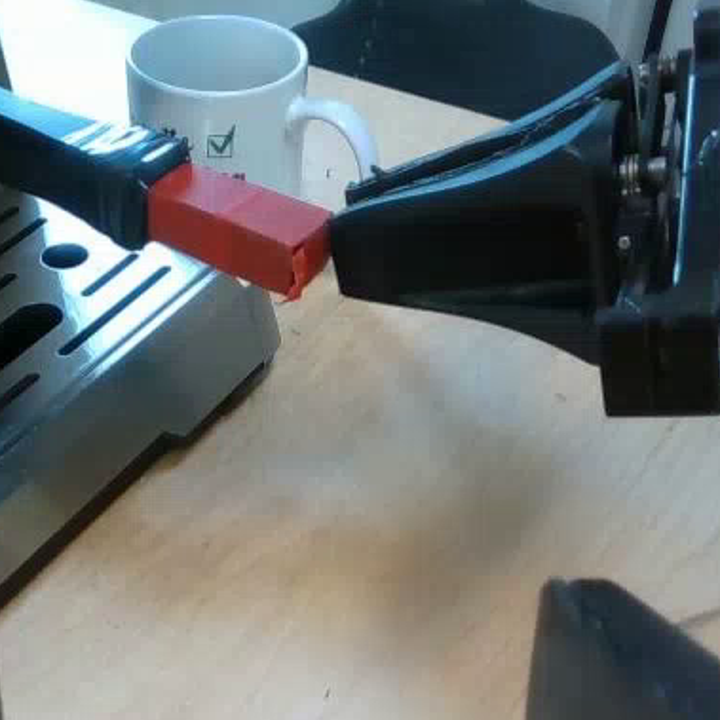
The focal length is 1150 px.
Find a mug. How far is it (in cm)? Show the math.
Location: (223, 99)
Edge pixels: (127, 56), (373, 141)
Size in pixels = sqrt((373 - 127)^2 + (141 - 56)^2) = 260 px
Real size ≈ 11.6 cm
Depth = focal length * real size / size in pixels = 1150 * 11.6 / 260 = 51.3 cm
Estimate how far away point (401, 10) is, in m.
1.416
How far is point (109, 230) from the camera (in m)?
0.301
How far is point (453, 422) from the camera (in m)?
0.467
